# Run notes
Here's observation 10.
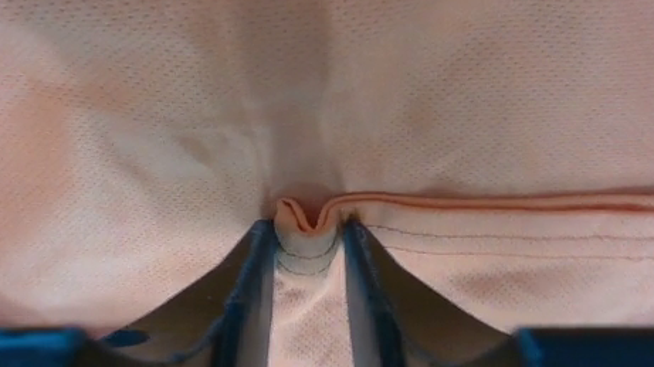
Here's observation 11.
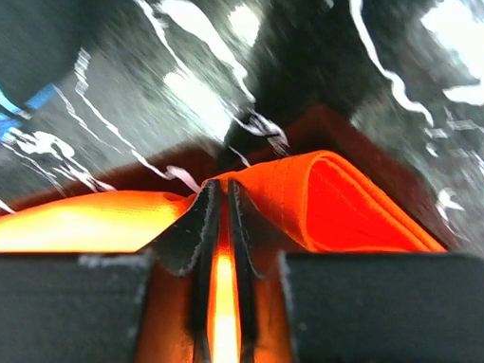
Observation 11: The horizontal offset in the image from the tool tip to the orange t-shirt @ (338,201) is 0.040 m to the right.
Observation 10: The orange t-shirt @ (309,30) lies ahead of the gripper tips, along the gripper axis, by 0.012 m.
